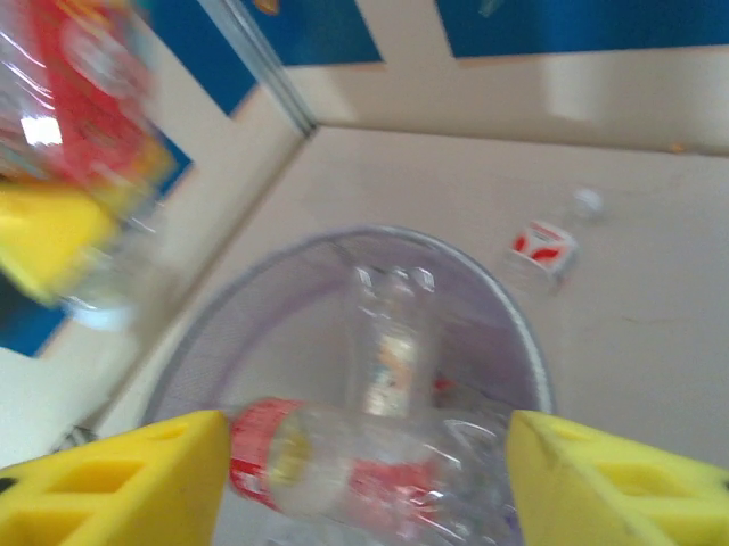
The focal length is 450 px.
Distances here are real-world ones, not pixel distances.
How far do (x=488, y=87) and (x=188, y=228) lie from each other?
1.876 ft

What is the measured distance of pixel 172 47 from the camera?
2.394ft

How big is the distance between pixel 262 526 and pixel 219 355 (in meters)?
0.29

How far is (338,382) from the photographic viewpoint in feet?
1.31

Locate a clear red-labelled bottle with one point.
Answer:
(376, 478)

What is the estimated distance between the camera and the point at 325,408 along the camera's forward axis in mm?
243

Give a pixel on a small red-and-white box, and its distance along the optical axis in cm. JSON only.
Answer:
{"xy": [545, 247], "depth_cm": 48.0}

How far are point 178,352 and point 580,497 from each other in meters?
0.30

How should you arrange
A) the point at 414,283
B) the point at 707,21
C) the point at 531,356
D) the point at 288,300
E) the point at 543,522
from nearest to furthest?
the point at 543,522, the point at 531,356, the point at 414,283, the point at 288,300, the point at 707,21

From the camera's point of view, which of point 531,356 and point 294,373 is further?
point 294,373

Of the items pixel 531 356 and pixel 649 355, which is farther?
pixel 649 355

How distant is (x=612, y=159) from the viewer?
573 mm

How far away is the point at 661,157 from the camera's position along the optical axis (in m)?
0.54

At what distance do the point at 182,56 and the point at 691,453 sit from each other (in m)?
0.86

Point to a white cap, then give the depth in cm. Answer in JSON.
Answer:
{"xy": [587, 203], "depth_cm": 50.8}

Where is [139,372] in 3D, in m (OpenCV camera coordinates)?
(-0.396, 0.177, 0.790)

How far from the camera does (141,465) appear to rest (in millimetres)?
69

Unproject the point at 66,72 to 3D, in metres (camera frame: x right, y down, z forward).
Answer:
(-0.098, -0.067, 0.147)

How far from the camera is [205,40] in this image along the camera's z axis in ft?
2.51

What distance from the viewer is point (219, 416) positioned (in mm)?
89
